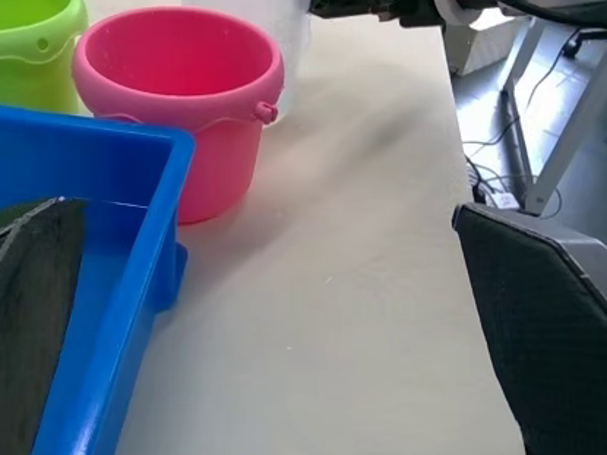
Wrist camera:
the surface at (13, 247) distance to camera - 67 mm
the surface at (410, 164) observed depth - 419 mm
the surface at (198, 264) camera depth - 314 mm
